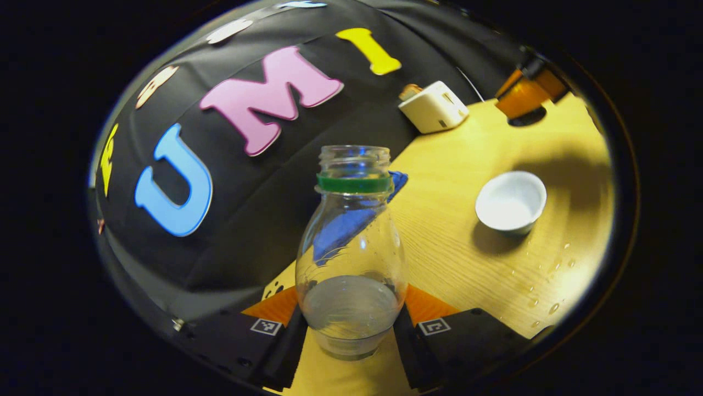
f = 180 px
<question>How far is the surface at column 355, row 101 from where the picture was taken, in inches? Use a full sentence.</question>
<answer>In camera coordinates, the surface at column 355, row 101 has a depth of 17.3 inches.</answer>
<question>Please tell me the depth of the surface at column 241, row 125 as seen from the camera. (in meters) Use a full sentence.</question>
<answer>The distance from the camera to the surface at column 241, row 125 is 0.340 meters.</answer>
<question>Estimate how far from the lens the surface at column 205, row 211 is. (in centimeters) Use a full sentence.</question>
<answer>From the lens, the surface at column 205, row 211 is about 35.5 centimeters away.</answer>
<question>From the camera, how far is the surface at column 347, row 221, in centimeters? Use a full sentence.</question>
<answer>From the lens, the surface at column 347, row 221 is about 7.5 centimeters away.</answer>
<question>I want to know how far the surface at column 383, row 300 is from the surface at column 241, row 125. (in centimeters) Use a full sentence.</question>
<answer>The vector from the surface at column 383, row 300 to the surface at column 241, row 125 has a length of 47.9 centimeters.</answer>
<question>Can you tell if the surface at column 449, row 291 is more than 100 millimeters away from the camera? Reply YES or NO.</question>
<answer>YES</answer>
